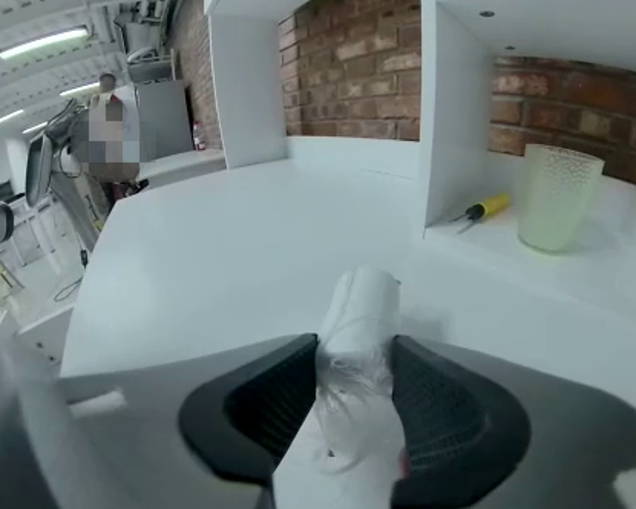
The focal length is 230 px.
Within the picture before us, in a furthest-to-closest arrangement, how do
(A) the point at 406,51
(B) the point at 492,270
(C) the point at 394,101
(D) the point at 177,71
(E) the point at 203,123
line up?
(D) the point at 177,71 → (E) the point at 203,123 → (C) the point at 394,101 → (A) the point at 406,51 → (B) the point at 492,270

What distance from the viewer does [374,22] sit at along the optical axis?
16.28 inches

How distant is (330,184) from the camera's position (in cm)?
46.5

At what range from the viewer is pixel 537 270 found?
0.155m

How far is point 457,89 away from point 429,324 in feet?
0.760

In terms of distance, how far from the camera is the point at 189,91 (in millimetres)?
2101

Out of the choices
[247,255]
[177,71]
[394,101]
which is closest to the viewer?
[247,255]

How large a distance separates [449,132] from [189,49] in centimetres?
289.7

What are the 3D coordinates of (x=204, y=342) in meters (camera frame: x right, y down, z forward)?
(-0.083, 0.065, 0.162)

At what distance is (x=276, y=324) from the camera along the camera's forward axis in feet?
0.559

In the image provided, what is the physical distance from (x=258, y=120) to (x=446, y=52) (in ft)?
2.376

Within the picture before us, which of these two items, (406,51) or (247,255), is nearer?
(247,255)

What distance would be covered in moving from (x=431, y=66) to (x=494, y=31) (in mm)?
128

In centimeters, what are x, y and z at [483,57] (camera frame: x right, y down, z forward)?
(20.8, -25.5, 18.8)

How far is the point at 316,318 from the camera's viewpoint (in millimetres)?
171

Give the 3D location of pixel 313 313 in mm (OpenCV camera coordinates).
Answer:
(-4, 45, 175)

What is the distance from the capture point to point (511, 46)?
170 millimetres

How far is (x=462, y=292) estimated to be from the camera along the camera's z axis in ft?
0.542

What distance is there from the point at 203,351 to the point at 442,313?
172 mm

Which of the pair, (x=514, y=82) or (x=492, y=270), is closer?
(x=492, y=270)

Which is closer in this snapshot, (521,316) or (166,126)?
(521,316)

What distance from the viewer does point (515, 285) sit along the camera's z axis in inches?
6.09

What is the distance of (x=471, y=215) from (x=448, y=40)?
193 millimetres
